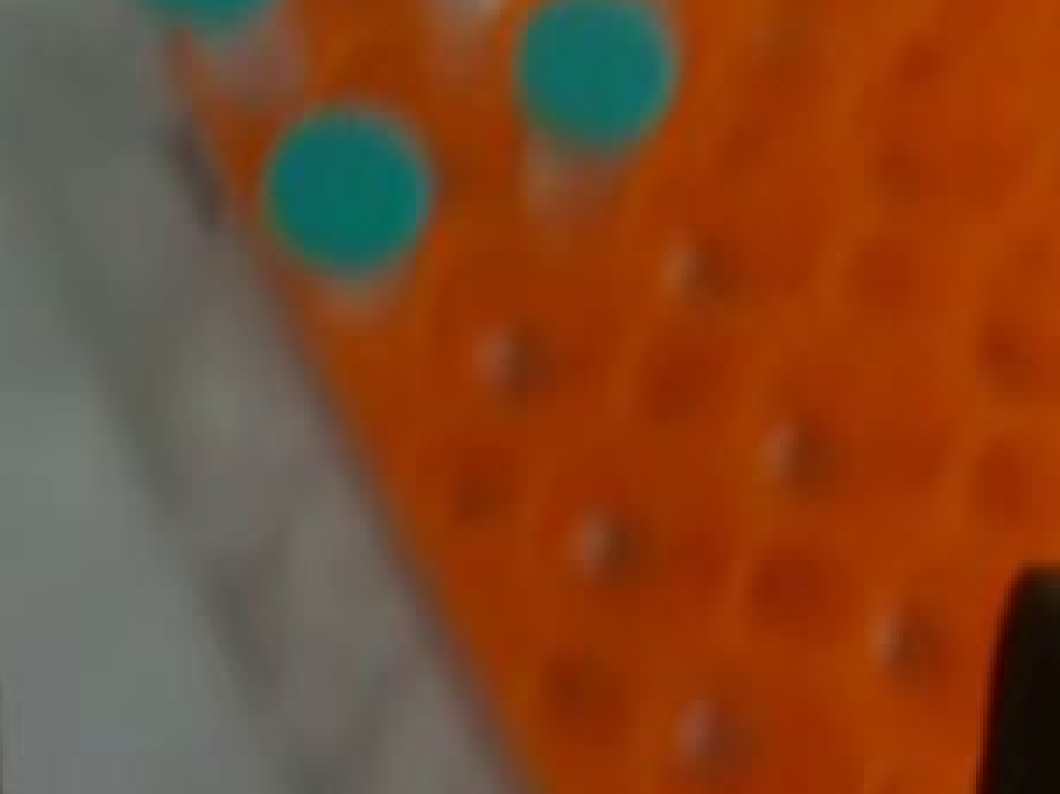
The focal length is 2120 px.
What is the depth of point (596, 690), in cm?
33.9
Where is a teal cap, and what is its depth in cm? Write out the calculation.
Pixel: (592, 47)
Endpoints: (516, 68), (673, 68)
Size in the image = 673 - 516 = 157 px
True size ~ 2.1 cm
Distance = focal length * true size / size in the image = 2120 * 2.1 / 157 = 28.4 cm
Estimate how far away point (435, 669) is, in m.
0.38
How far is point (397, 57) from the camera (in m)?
0.34
